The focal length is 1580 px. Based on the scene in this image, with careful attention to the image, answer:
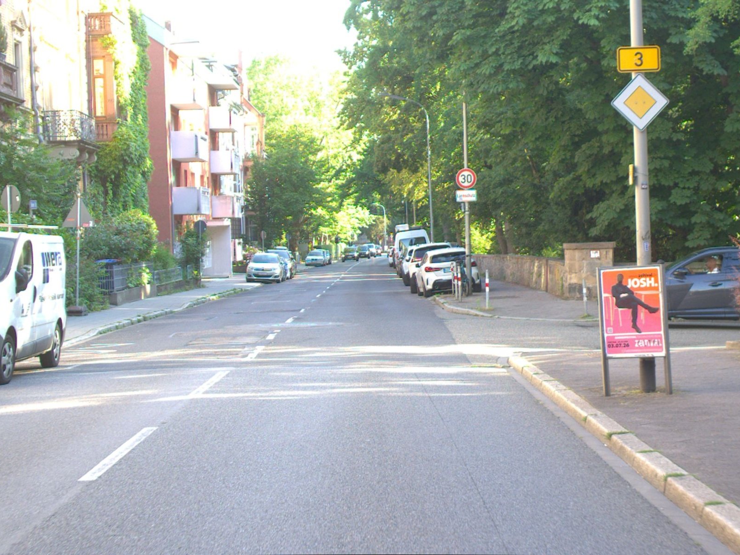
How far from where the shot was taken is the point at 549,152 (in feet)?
171

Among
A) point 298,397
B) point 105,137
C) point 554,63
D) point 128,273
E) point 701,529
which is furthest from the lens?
point 105,137

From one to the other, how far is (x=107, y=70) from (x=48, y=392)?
4053cm

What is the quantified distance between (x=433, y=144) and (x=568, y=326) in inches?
1879

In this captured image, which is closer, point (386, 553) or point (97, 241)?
point (386, 553)

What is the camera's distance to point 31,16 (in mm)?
46282

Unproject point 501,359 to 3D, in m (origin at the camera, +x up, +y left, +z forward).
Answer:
(-1.18, -1.89, 22.85)

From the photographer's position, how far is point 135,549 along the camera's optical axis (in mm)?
8082

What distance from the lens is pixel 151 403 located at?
52.3ft

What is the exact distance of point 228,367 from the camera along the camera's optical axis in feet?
69.6

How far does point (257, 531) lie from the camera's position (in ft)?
28.5

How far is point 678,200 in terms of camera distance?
4093 cm

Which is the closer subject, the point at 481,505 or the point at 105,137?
the point at 481,505

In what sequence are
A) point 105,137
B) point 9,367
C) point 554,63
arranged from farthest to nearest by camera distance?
1. point 105,137
2. point 554,63
3. point 9,367

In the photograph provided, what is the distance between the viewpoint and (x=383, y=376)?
1943 centimetres

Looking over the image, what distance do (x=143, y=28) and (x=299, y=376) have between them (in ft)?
158

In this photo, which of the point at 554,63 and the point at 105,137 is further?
the point at 105,137

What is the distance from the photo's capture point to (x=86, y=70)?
55391 millimetres

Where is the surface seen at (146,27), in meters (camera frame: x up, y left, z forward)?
(10.73, 9.64, 68.57)

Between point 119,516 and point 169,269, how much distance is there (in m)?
48.2

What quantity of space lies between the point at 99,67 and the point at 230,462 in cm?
4705

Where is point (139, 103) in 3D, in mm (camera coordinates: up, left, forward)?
(6430, 8553, 58894)

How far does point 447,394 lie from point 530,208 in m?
48.1
